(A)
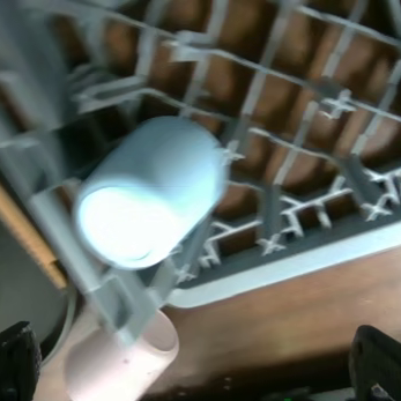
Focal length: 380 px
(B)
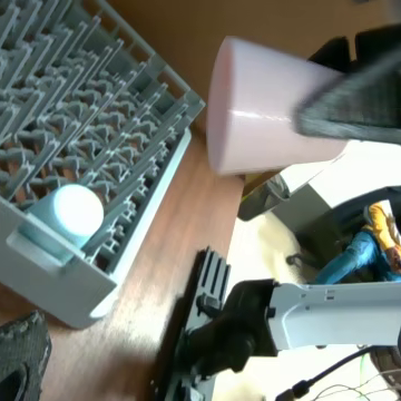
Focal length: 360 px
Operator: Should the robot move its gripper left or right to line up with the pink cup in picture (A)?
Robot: left
